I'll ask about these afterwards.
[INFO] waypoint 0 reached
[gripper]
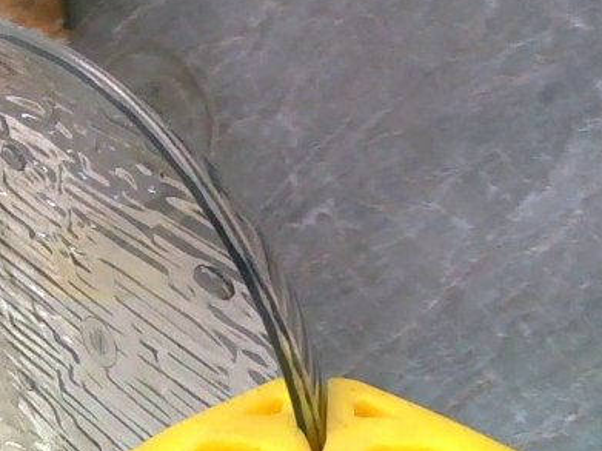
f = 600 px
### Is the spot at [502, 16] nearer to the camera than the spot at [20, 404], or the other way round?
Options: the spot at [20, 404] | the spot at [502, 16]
the spot at [20, 404]

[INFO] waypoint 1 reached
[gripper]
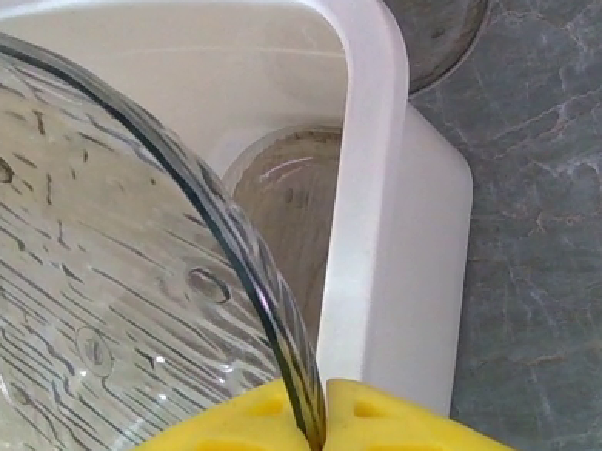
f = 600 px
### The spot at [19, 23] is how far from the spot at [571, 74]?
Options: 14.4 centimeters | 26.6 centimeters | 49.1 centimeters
26.6 centimeters

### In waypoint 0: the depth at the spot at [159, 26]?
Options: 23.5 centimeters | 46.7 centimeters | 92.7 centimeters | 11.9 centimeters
46.7 centimeters

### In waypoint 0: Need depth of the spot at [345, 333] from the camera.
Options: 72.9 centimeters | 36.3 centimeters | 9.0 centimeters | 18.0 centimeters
36.3 centimeters

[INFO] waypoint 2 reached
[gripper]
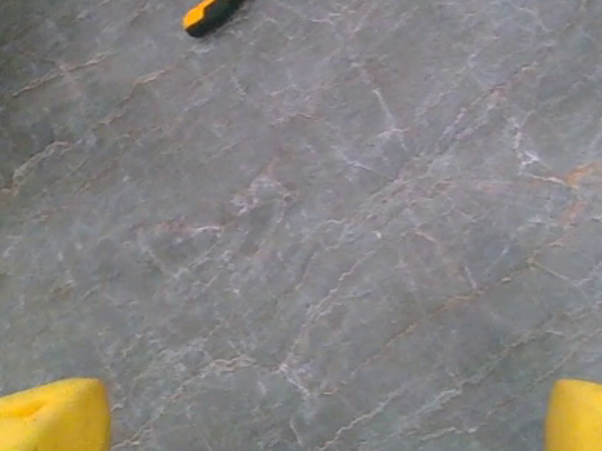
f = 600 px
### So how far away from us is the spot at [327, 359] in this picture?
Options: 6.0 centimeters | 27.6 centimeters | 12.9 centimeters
27.6 centimeters

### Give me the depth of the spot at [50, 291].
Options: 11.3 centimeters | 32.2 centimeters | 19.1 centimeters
32.2 centimeters

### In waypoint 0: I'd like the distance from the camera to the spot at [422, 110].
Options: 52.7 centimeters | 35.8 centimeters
35.8 centimeters

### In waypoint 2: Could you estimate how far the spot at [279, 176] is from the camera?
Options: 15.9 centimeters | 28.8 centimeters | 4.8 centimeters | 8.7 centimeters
28.8 centimeters

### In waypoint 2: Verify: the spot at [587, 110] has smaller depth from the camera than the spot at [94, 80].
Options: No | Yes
Yes

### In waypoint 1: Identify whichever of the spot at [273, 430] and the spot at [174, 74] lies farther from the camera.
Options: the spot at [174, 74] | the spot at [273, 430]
the spot at [174, 74]

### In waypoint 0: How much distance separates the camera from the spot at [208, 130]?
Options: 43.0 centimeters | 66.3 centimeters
43.0 centimeters

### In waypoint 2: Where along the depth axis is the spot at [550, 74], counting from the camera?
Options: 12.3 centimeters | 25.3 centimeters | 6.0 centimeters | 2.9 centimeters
25.3 centimeters

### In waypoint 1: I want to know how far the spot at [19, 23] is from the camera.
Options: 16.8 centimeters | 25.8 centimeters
25.8 centimeters

